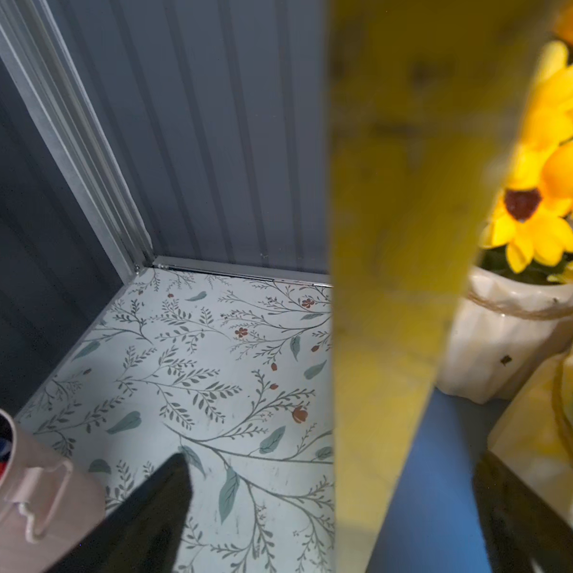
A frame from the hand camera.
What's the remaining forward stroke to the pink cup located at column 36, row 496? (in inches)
2.3
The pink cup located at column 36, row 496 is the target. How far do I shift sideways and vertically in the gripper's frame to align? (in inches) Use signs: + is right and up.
-7.1, -4.2
